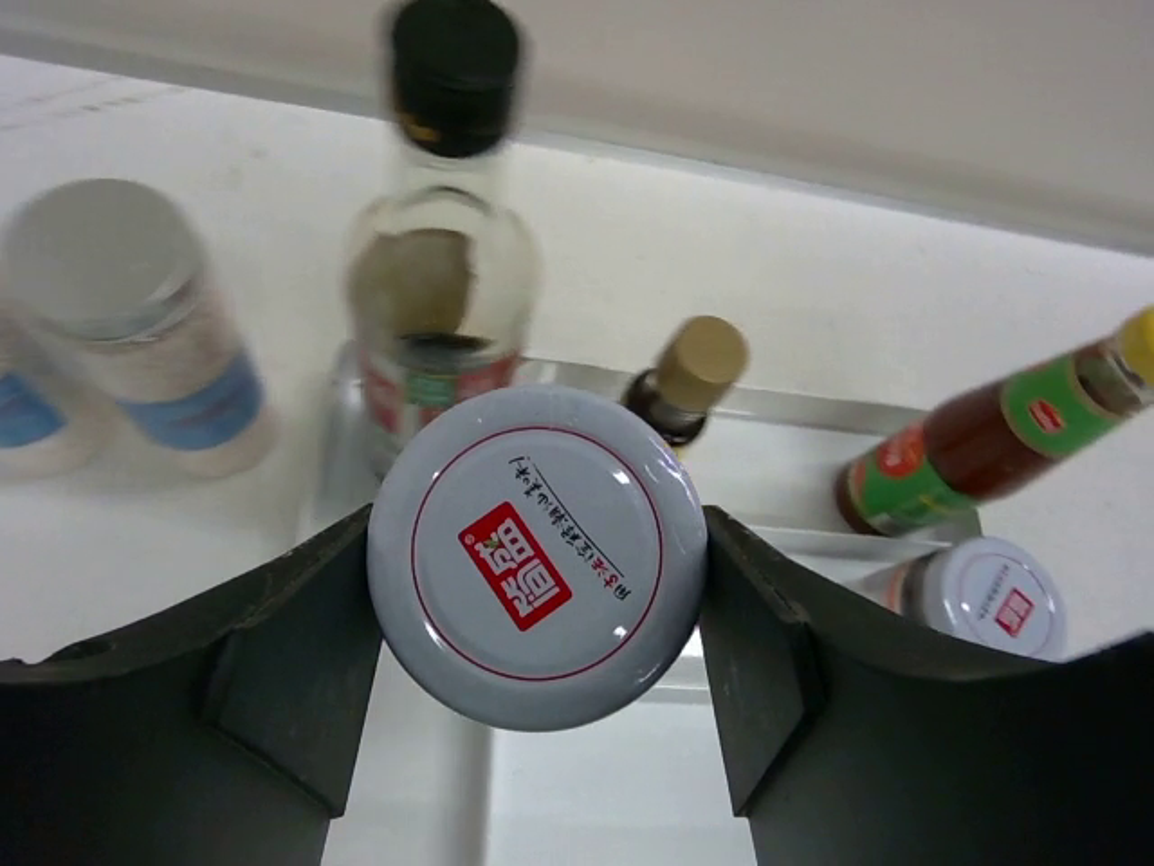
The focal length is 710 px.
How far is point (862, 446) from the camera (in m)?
0.428
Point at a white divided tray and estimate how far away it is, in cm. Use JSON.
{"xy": [622, 789], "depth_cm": 32.8}
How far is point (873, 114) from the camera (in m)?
0.486
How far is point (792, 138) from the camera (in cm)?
50.8
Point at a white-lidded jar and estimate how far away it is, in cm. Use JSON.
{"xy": [105, 266], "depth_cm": 22.6}
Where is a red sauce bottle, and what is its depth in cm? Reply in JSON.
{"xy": [1012, 428], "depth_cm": 29.3}
